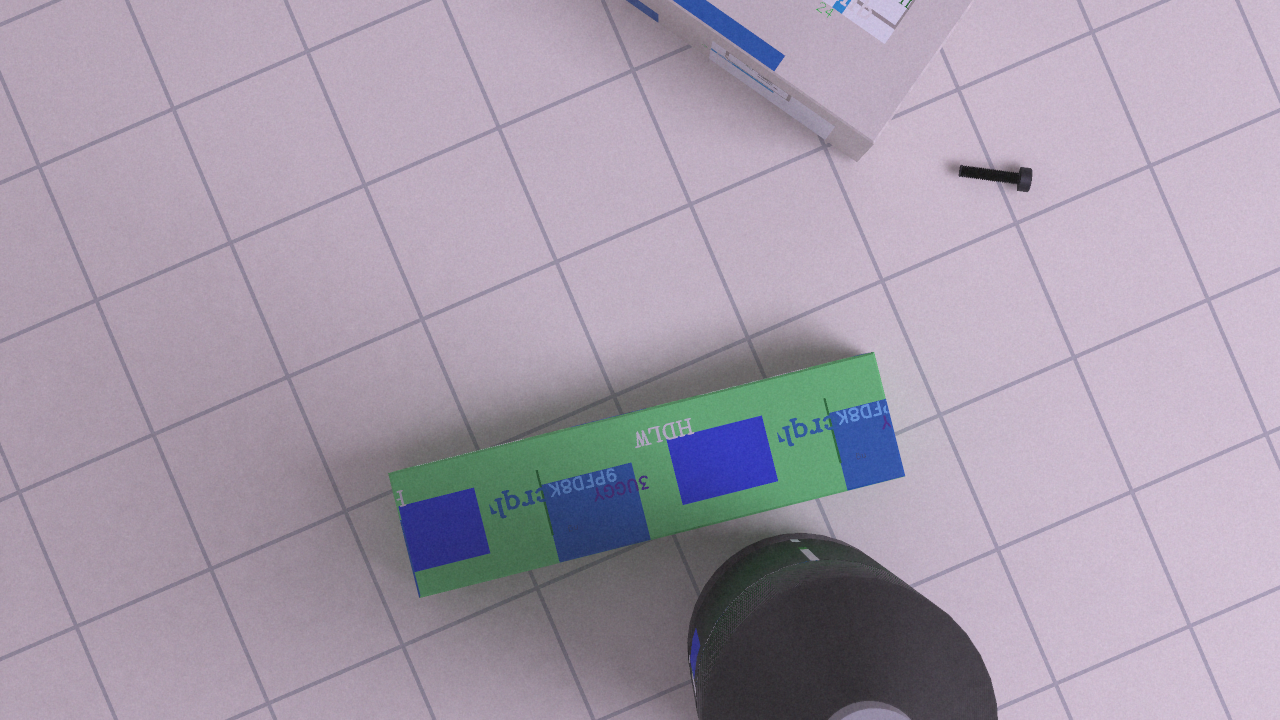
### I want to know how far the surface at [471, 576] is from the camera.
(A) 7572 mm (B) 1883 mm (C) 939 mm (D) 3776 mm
C

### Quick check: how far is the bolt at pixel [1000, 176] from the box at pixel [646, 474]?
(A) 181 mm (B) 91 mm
A

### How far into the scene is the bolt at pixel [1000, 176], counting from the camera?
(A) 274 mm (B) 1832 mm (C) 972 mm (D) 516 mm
C

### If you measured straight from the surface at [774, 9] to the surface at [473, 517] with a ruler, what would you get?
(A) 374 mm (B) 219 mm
B

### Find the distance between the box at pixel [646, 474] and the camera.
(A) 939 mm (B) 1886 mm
A

